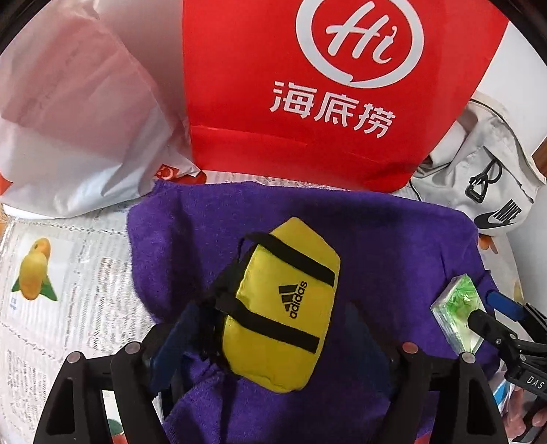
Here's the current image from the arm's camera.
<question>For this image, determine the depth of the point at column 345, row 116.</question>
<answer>15.3 centimetres</answer>
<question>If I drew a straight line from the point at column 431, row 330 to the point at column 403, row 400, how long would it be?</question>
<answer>17.6 centimetres</answer>
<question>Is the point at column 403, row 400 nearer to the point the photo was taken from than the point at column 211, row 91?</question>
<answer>yes</answer>
